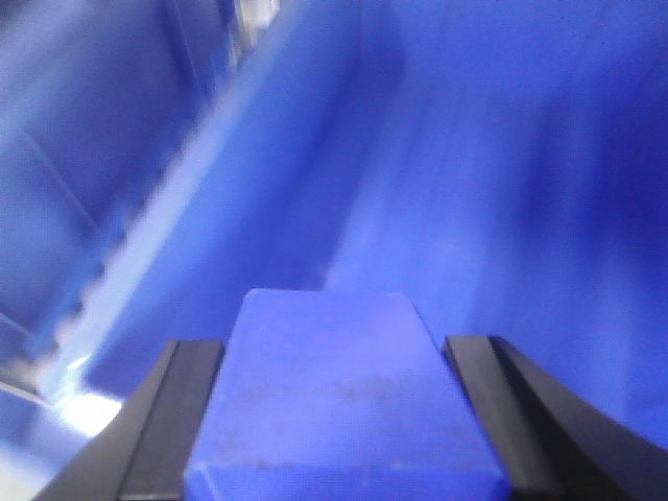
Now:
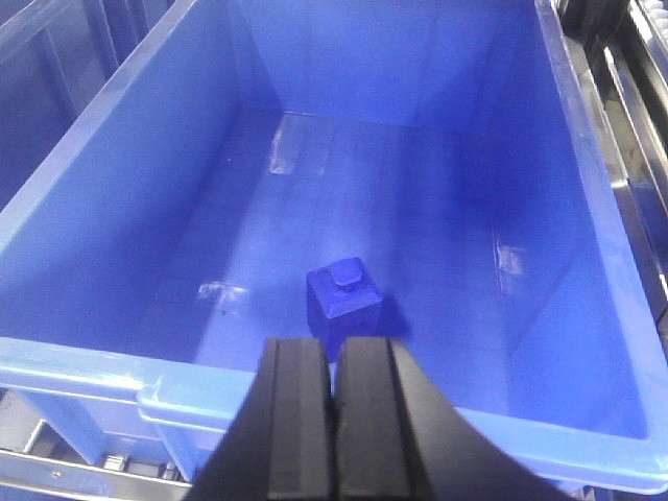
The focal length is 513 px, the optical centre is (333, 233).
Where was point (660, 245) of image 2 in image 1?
out of view
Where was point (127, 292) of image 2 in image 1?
[237, 289]
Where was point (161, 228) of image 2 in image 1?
[272, 215]
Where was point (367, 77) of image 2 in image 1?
[514, 42]
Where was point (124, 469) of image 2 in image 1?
hidden
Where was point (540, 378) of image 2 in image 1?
out of view
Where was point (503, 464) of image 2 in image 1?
on the gripper
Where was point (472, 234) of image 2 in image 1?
[610, 254]
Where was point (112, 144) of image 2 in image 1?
[236, 150]
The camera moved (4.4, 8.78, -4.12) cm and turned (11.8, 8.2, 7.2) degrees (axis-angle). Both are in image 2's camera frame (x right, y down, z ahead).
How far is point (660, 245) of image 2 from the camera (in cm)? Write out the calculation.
In image 1: out of view, so can't triangulate
Estimated depth ≈ 45.8 cm
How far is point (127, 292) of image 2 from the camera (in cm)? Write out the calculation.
In image 1: (237, 289)
Lens distortion: small
With the camera's turn undone = (237, 289) rotated by (-11.8, -8.2, -7.2) degrees = (167, 422)
Disparity in y = 422 − 292 = 130 px
Pixels from centre = 422 − 233 = 189 px
Depth = (focal length × move down − pixels from centre × move ahead) / disparity = (513 × 8.78 − 189 × (-4.12)) / 130 = (4504.14 − (-778.68)) / 130 = 5282.82 / 130 = 40.6 cm
